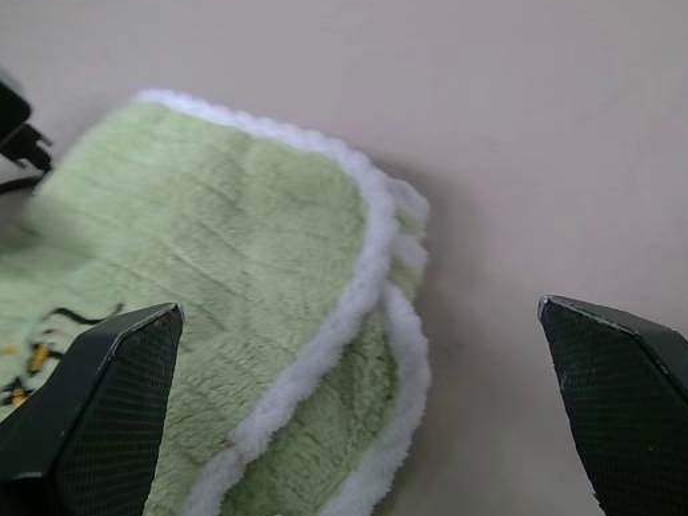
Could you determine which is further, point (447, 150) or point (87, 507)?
point (447, 150)

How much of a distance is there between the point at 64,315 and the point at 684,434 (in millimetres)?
169

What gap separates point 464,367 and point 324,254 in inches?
1.94

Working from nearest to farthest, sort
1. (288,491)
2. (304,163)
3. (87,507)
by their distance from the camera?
(87,507) < (288,491) < (304,163)

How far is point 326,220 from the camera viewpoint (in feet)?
0.52

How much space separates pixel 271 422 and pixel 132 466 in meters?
0.06

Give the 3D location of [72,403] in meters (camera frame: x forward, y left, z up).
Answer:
(0.060, 0.032, -0.017)

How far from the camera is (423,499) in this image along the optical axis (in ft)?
0.40

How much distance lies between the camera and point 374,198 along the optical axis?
159 millimetres

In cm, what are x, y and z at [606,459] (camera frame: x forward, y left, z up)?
(8.0, -3.9, -3.0)

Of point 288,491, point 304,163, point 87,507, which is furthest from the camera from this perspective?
point 304,163

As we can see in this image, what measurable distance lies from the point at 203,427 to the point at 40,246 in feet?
0.38

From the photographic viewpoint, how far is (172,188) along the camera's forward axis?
18.2 cm

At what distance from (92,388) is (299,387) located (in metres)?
0.07

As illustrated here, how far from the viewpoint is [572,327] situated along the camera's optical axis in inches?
3.63

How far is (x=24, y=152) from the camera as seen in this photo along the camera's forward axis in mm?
254

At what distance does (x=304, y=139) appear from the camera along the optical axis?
18.1 cm

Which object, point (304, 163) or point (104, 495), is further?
point (304, 163)

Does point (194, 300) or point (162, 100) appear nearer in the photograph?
point (194, 300)

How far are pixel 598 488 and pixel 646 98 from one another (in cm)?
13.8

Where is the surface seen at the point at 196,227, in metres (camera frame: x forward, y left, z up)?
(0.170, 0.048, 0.010)

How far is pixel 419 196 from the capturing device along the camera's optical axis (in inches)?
6.66

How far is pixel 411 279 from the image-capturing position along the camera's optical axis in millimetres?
150
